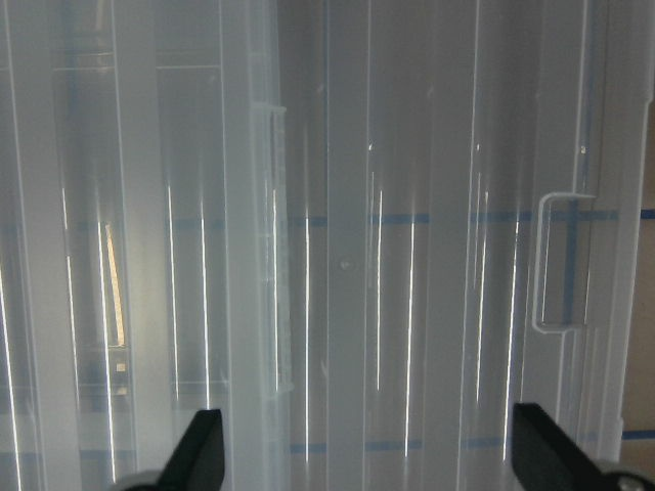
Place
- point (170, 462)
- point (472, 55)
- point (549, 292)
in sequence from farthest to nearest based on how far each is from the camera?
point (549, 292) → point (472, 55) → point (170, 462)

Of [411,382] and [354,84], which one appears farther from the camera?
[411,382]

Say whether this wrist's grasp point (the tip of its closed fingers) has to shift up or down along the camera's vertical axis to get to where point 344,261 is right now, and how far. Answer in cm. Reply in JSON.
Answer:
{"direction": "up", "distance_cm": 4.4}

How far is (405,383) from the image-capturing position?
49.4 cm

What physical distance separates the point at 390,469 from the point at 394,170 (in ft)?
1.036

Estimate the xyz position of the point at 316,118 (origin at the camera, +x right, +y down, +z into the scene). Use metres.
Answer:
(-0.011, -0.122, 0.451)

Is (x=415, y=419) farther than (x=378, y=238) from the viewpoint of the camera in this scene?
Yes

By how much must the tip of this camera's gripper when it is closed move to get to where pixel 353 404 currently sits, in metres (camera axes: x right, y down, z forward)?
(0.014, 0.107, 0.335)

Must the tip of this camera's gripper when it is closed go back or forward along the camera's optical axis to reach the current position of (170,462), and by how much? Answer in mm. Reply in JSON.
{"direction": "back", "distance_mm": 47}

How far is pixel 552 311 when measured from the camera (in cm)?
48.8

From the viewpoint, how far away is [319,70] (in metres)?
0.444

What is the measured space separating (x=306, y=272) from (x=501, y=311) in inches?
8.02

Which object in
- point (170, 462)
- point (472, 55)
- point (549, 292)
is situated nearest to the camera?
point (170, 462)

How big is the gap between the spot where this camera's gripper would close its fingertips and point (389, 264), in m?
0.321

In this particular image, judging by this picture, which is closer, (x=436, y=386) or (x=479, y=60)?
(x=479, y=60)

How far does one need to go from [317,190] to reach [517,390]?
29.6cm

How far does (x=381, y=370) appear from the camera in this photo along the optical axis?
0.491 metres

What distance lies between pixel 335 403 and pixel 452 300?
0.162 m

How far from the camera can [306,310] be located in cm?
47.9

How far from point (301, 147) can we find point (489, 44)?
202 mm

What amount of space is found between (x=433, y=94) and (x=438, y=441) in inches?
14.04

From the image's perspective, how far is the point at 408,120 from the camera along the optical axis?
45.4 centimetres

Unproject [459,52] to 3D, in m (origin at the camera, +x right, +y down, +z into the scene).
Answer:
(0.122, -0.183, 0.447)

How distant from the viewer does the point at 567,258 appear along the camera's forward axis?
48.0cm

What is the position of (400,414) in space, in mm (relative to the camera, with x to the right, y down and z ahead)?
(75, 176, 499)

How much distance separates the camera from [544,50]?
1.469 feet

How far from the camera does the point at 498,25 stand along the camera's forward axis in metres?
0.444
